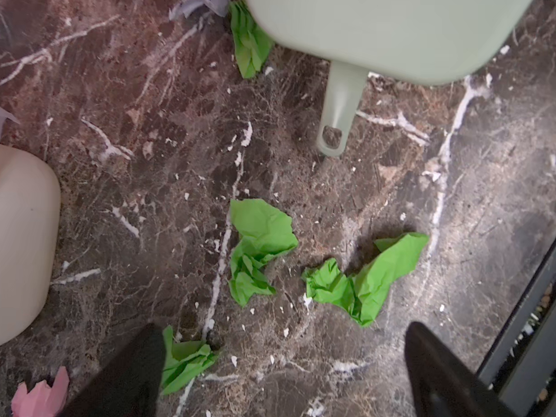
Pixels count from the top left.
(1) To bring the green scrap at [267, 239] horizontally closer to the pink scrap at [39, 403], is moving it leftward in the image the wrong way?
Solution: no
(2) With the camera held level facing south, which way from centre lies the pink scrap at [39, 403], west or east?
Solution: east
